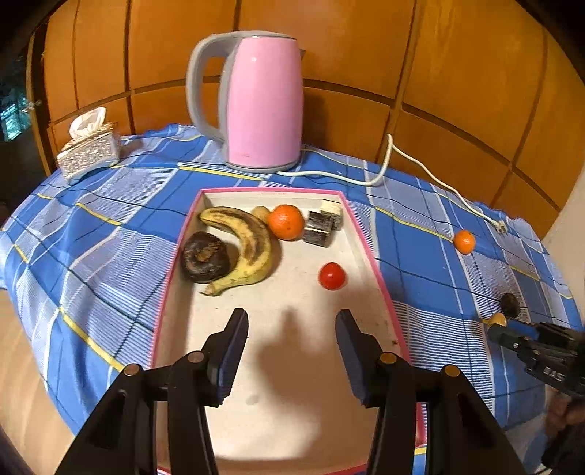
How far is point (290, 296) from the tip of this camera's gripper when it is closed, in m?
0.075

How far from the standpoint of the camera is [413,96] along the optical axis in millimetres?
344

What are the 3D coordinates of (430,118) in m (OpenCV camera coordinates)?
(0.319, -0.311, 0.369)

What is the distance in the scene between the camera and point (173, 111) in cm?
48.2

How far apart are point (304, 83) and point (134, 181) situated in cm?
40.4

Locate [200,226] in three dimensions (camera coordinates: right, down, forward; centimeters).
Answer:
(-10.6, -3.3, 24.9)

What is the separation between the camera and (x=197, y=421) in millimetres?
46

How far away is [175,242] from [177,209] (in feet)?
0.229

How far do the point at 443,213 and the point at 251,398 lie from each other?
17.31 inches

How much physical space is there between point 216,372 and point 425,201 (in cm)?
45.5

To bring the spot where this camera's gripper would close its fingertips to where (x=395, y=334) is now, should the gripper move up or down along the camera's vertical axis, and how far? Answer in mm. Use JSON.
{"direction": "down", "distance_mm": 31}

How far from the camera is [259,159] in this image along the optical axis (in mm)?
335

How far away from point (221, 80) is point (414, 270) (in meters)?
0.382

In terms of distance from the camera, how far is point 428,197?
397mm

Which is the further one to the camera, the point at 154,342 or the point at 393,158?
the point at 393,158

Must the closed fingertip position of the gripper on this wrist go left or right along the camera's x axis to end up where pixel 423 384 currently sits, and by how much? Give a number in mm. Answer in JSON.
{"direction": "right", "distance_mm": 49}

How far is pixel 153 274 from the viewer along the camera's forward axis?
0.204 m

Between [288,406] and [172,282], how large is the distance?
0.138 meters

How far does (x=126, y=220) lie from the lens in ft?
0.858

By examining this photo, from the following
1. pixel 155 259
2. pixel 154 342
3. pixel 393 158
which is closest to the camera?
pixel 154 342

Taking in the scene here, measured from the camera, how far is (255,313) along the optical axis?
0.622 ft

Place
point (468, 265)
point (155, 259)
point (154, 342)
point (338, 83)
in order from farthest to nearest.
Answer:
point (338, 83)
point (468, 265)
point (155, 259)
point (154, 342)

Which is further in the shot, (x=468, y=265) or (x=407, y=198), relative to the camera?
(x=407, y=198)

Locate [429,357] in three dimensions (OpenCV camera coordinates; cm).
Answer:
(13.6, 10.1, 17.2)

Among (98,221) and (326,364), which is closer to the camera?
(326,364)

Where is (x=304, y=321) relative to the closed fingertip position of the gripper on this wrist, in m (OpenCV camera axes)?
(0.012, 0.023, 0.059)

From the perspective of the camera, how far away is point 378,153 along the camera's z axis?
468 mm
